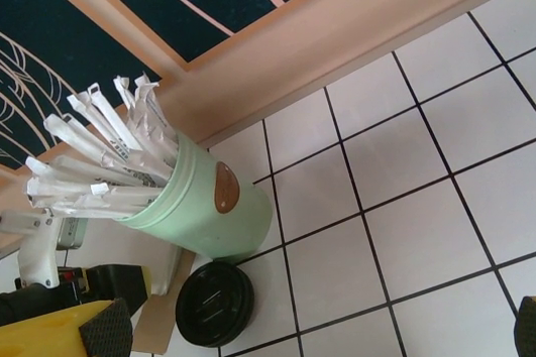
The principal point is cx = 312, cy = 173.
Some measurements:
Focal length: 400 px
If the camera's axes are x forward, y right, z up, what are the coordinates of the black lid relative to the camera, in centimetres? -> (44.6, -11.0, -14.6)
